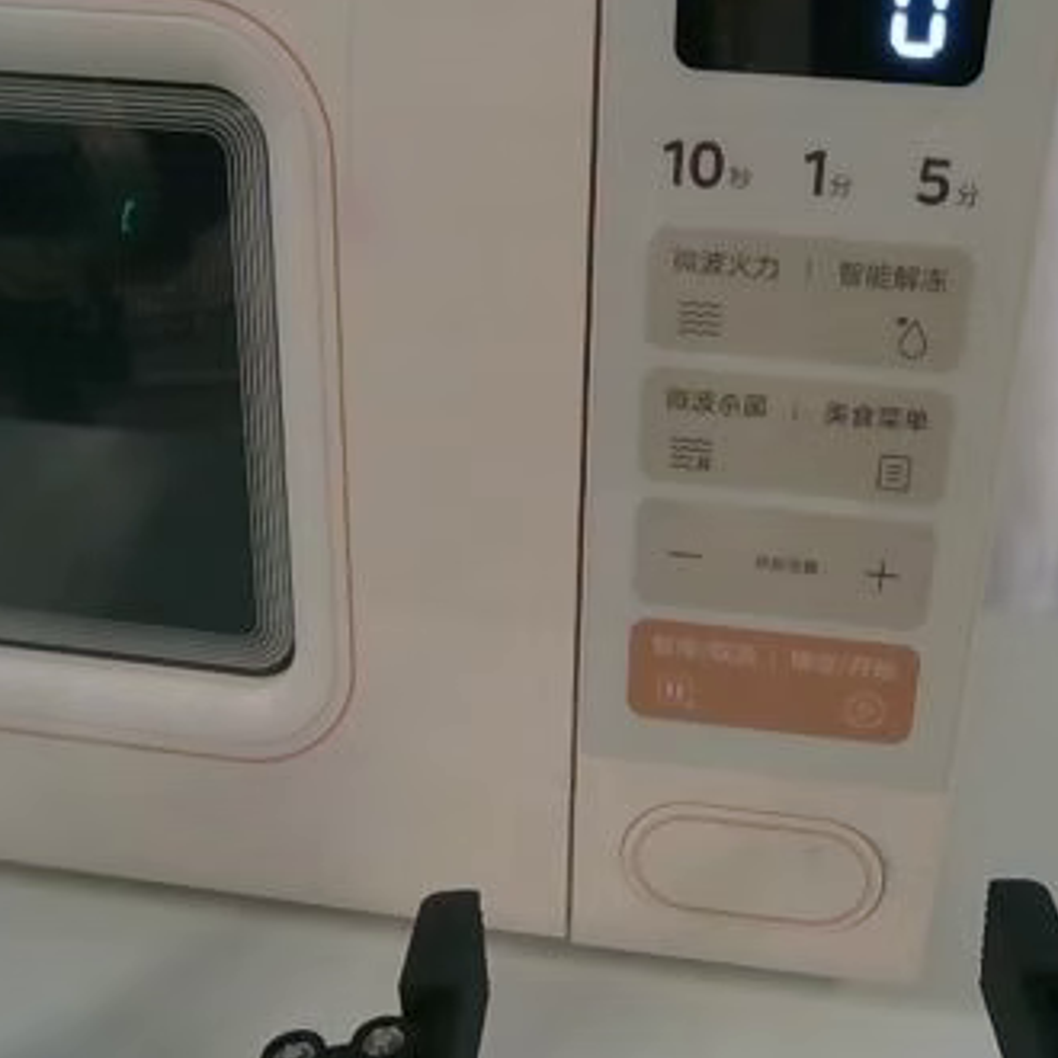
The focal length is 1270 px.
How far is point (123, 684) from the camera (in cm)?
28.3
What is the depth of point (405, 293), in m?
0.240
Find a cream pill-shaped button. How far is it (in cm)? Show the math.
Pixel: (774, 867)
Edges: (622, 849), (880, 882)
Size in the image = √((880 − 622)² + (882 − 849)²) = 260 px
Physical size ≈ 5.6 cm
Distance = focal length × physical size ÷ size in the image = 1270 × 5.6 ÷ 260 = 27.4 cm
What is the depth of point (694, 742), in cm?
26.5
